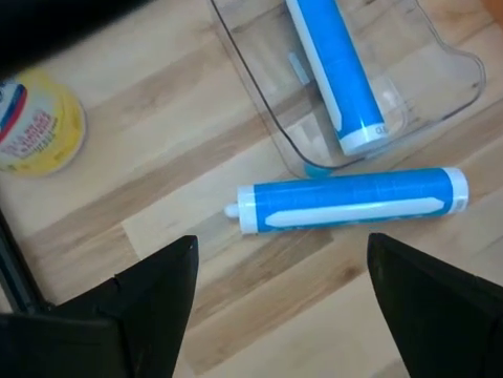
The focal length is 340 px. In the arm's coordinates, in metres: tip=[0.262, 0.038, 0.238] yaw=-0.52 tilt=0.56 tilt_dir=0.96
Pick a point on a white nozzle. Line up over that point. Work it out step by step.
White nozzle: pixel (232, 210)
Where the gripper would land: (252, 259)
Gap right in the picture ≈ -0.021 m
Gap up in the picture ≈ 0.049 m
Picture right, in the arm's axes = (cos(yaw), sin(yaw)) = (cos(-0.52), sin(-0.52)) = (0.868, -0.497)
Picture up, in the arm's axes = (-sin(yaw), cos(yaw)) = (0.497, 0.868)
Move = gap right * picture right + gap up * picture up = -0.021 * (0.868, -0.497) + 0.049 * (0.497, 0.868) = (0.006, 0.053) m
Goal = tip + move = (0.262, 0.038) + (0.006, 0.053) = (0.268, 0.091) m
Distance to move = sqrt(0.006^2 + 0.053^2) = 0.053 m
Lined up to begin with (within 0.02 m)? 0.053 >= 0.02, so no
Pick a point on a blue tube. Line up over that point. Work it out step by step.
Blue tube: pixel (346, 89)
Where the gripper would land: (252, 259)
Gap right in the picture ≈ 0.091 m
Gap up in the picture ≈ 0.163 m
Picture right, in the arm's axes = (cos(yaw), sin(yaw)) = (cos(-0.52), sin(-0.52)) = (0.868, -0.497)
Picture up, in the arm's axes = (-sin(yaw), cos(yaw)) = (0.497, 0.868)
Move = gap right * picture right + gap up * picture up = 0.091 * (0.868, -0.497) + 0.163 * (0.497, 0.868) = (0.160, 0.096) m
Goal = tip + move = (0.262, 0.038) + (0.160, 0.096) = (0.422, 0.134) m
Distance to move = sqrt(0.160^2 + 0.096^2) = 0.187 m
Lined up to begin with (within 0.02 m)? 0.187 >= 0.02, so no
